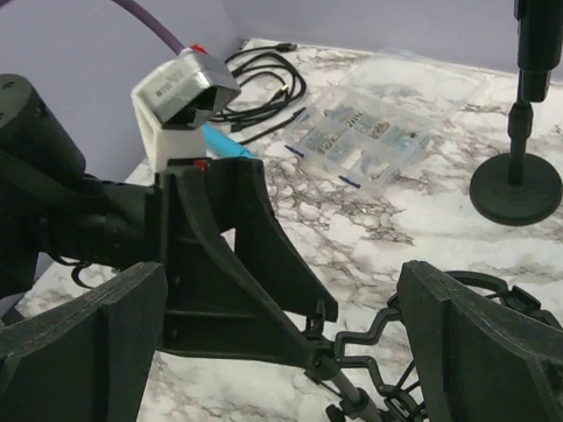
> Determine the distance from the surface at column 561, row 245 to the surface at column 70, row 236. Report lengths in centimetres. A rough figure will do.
Best guess: 52cm.
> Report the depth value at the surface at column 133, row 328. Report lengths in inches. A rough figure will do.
That's 5in.
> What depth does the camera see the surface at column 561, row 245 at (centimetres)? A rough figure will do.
The depth is 52cm.
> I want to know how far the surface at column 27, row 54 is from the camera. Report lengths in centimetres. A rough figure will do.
72cm.
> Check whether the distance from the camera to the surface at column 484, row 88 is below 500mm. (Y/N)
N
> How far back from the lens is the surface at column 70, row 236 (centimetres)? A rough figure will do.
The surface at column 70, row 236 sits about 28cm away.
